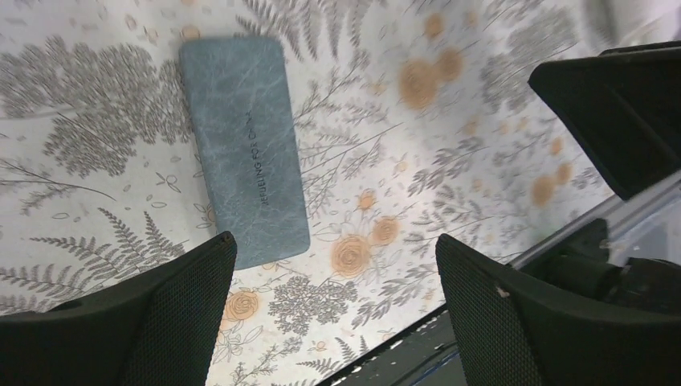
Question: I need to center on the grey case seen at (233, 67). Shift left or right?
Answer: left

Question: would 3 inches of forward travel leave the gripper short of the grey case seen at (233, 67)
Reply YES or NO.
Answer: YES

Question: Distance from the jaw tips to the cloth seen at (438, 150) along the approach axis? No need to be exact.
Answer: approx. 18 centimetres

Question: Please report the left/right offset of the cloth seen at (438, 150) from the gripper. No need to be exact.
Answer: 10 centimetres to the right

